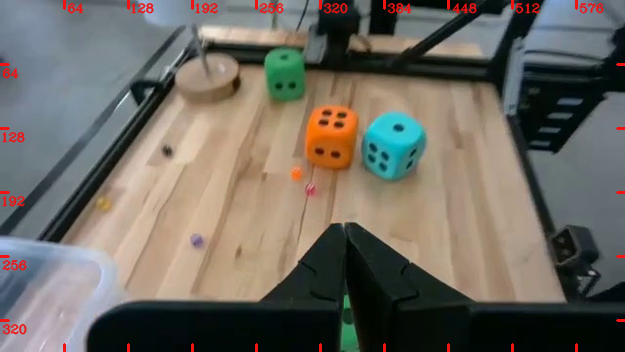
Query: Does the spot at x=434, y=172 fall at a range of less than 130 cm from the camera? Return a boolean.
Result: true
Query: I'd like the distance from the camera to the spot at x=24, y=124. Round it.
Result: About 201 cm.
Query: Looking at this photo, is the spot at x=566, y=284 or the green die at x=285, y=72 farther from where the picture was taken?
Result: The green die at x=285, y=72 lies farther out.
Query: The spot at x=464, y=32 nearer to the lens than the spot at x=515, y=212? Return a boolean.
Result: false
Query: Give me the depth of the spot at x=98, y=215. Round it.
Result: It's 50 cm away.
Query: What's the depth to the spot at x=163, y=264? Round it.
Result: Depth: 45 cm.
